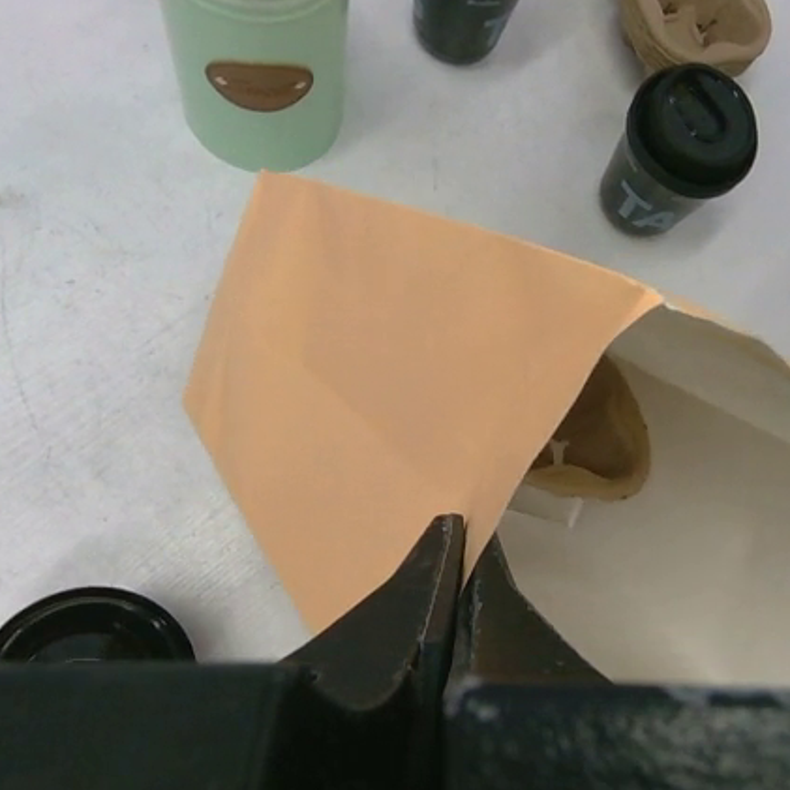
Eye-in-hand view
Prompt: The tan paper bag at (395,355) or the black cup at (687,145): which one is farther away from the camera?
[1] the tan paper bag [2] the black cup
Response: 2

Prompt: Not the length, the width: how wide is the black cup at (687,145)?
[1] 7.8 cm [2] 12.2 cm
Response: 1

